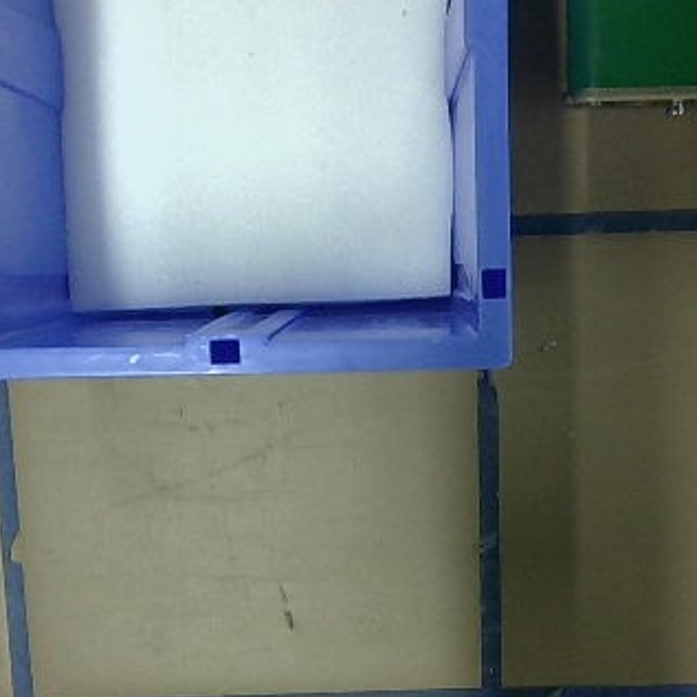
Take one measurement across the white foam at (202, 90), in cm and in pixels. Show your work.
Actual size ≈ 15.4 cm
Edges: (66, 93), (442, 87)
Apparent size = √((442 - 66)² + (93 - 87)²) = 376 px
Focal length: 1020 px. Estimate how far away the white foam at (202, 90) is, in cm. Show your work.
Depth = focal length × actual size / apparent size = 1020 × 15.4 / 376 = 41.8 cm
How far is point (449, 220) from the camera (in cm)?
42.1
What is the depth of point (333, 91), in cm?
41.2
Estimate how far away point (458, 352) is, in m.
0.330
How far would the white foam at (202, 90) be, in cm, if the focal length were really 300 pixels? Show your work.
Depth = focal length × actual size / apparent size = 300 × 15.4 / 376 = 12.3 cm
